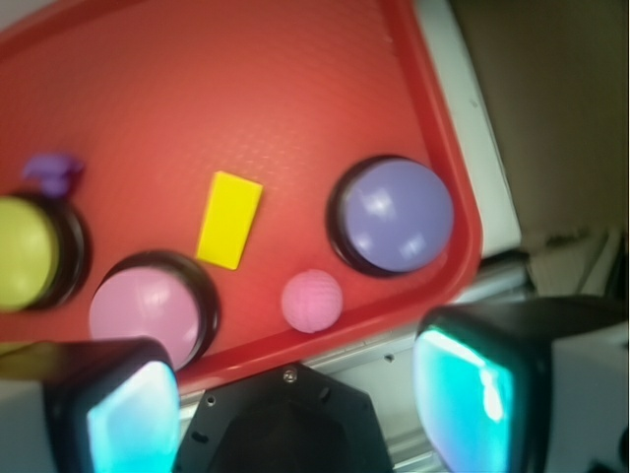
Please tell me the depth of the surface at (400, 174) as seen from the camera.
around 8.4 inches
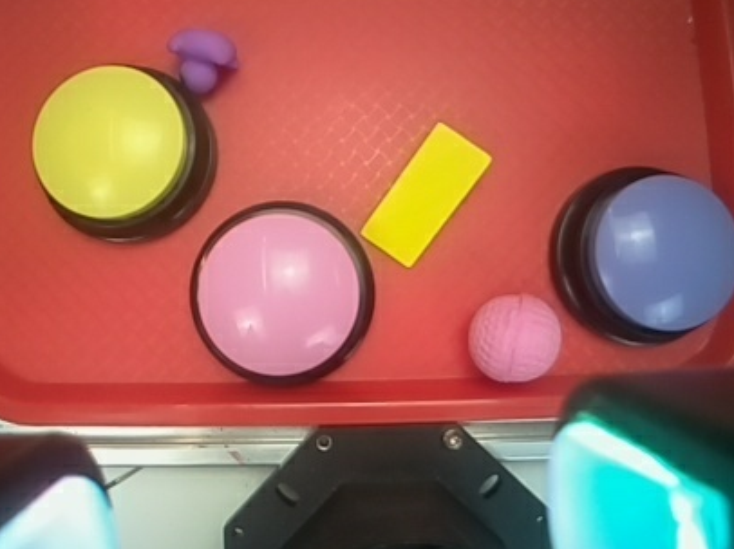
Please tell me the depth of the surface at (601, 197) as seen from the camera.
around 11.1 inches
